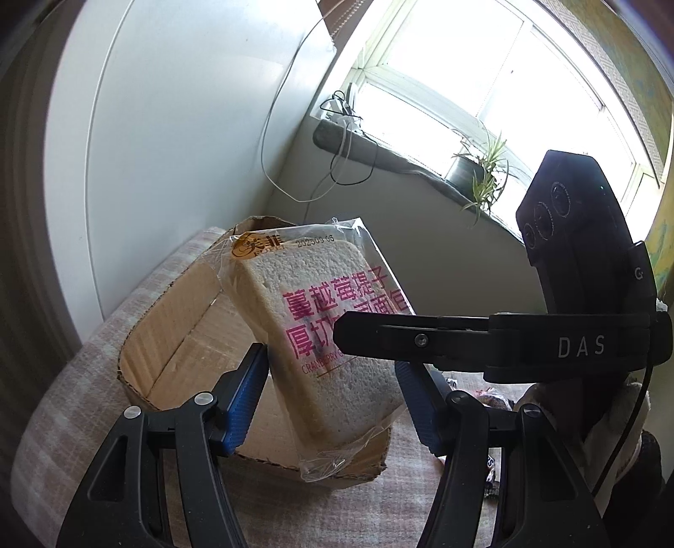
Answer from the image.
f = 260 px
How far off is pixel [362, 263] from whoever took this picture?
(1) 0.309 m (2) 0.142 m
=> (2)
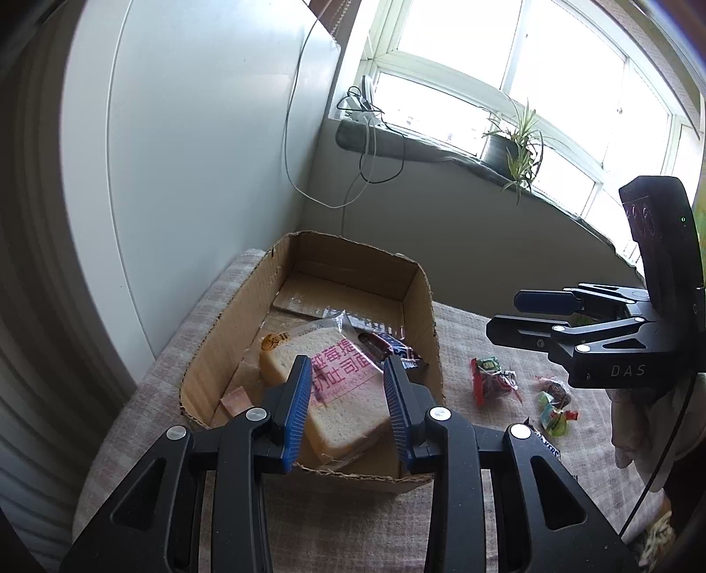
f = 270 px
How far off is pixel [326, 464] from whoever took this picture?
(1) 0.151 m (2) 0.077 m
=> (1)
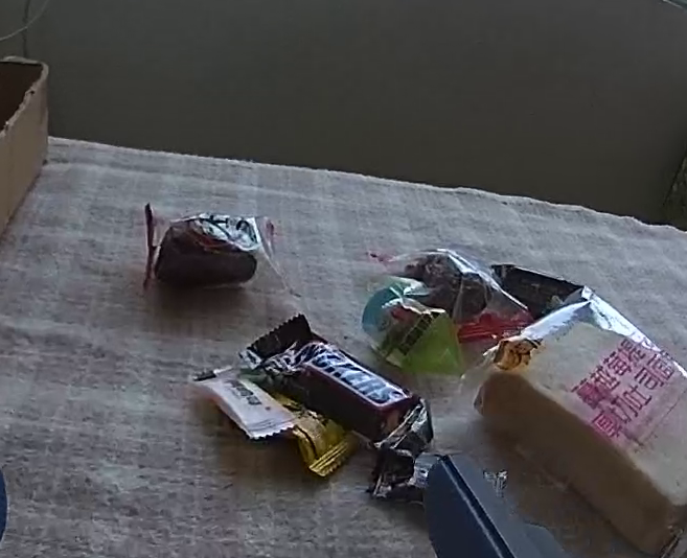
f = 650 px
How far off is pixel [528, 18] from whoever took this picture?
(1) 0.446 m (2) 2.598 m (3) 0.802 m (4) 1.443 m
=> (3)
